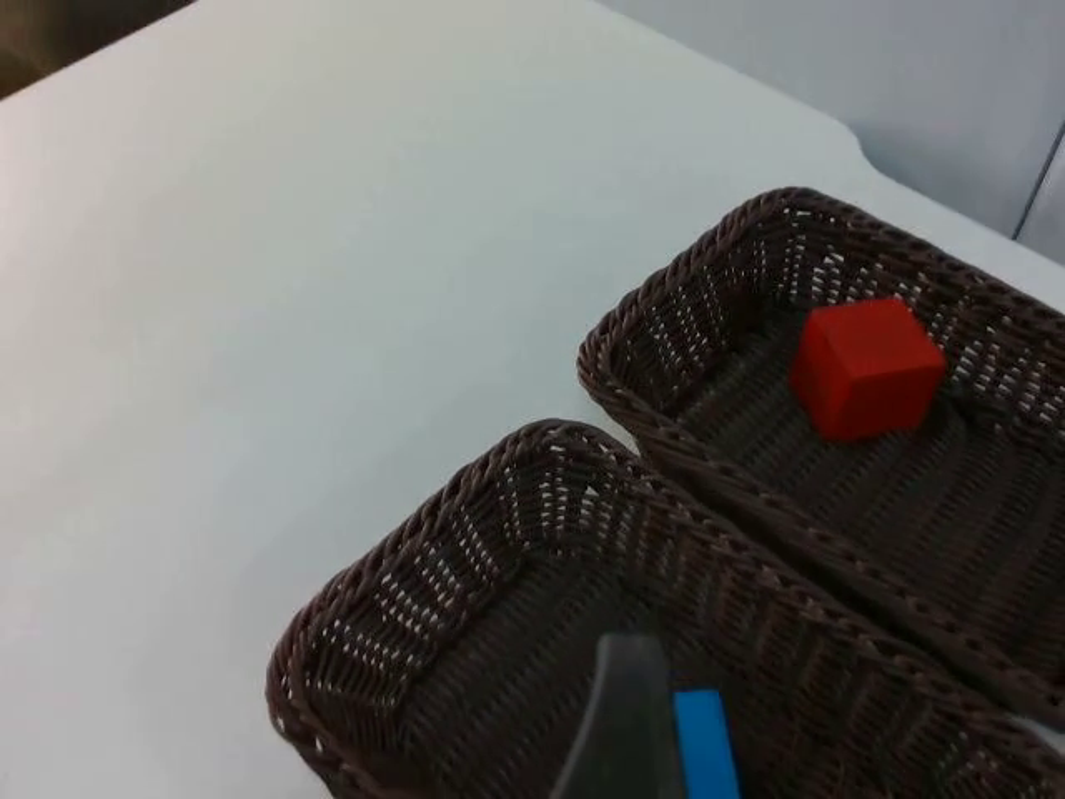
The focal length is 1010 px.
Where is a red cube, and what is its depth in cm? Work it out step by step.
Location: (867, 370)
Endpoints: (790, 380), (943, 358)
Apparent span = √((943 - 790)² + (380 - 358)²) = 155 px
Actual span ≈ 7.6 cm
Depth = focal length × actual span / apparent span = 1010 × 7.6 / 155 = 49.5 cm
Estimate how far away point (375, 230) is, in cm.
65.7
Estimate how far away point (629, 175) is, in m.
0.680
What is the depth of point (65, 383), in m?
0.587
